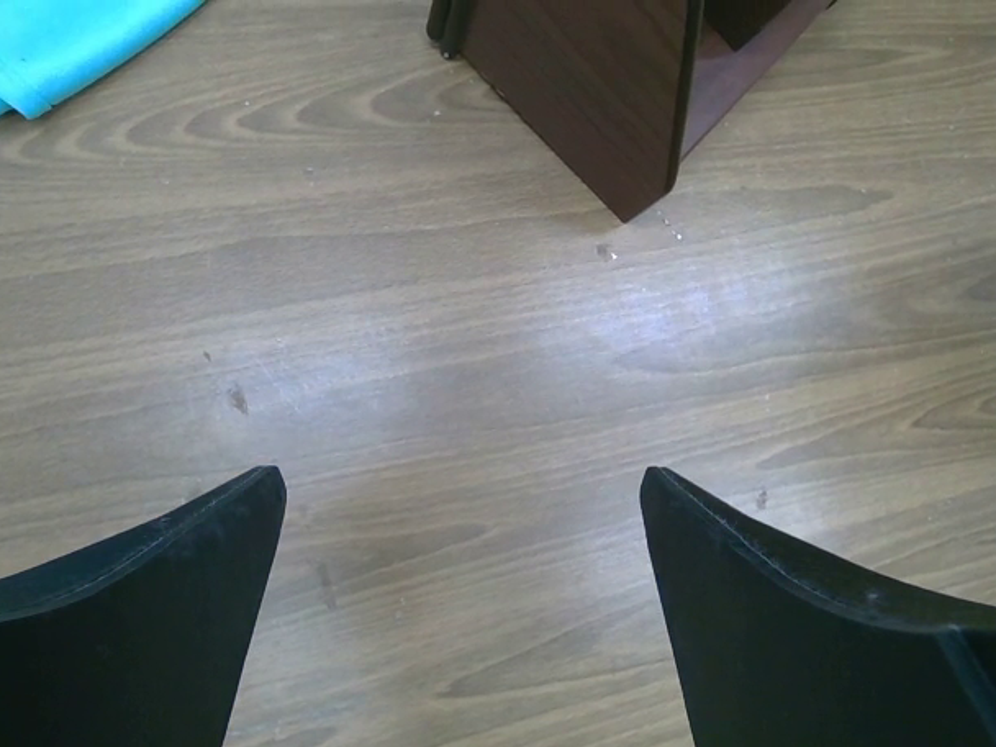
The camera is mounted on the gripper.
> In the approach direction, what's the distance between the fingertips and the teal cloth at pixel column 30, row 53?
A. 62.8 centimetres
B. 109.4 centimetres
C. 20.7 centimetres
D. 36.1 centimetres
C. 20.7 centimetres
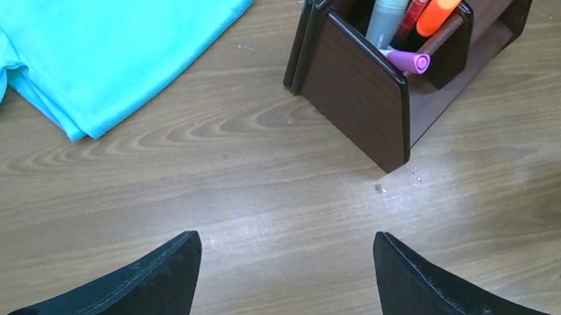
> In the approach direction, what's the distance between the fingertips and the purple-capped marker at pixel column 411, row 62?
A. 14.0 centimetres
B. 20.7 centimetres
A. 14.0 centimetres
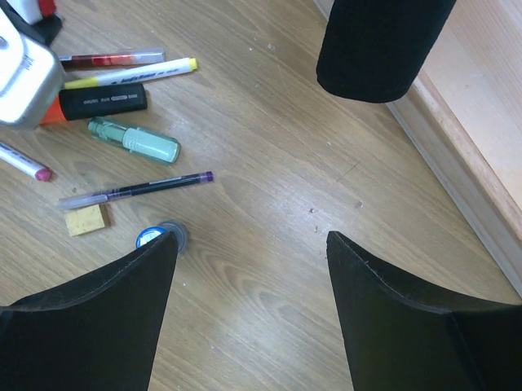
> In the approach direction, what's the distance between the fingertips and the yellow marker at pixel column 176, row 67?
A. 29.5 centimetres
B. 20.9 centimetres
B. 20.9 centimetres
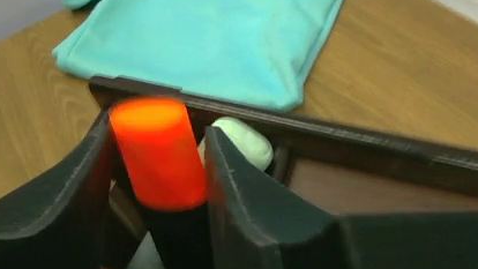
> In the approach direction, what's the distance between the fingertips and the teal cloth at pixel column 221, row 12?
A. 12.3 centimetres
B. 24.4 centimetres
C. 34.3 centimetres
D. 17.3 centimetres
B. 24.4 centimetres
